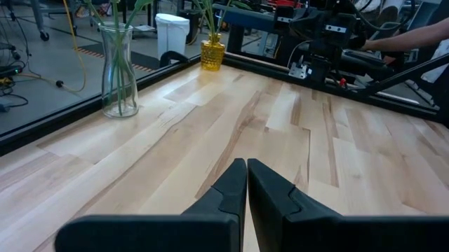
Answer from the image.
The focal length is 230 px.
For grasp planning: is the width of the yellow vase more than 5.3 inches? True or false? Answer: False.
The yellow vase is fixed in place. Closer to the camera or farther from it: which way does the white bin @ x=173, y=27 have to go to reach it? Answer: Closer.
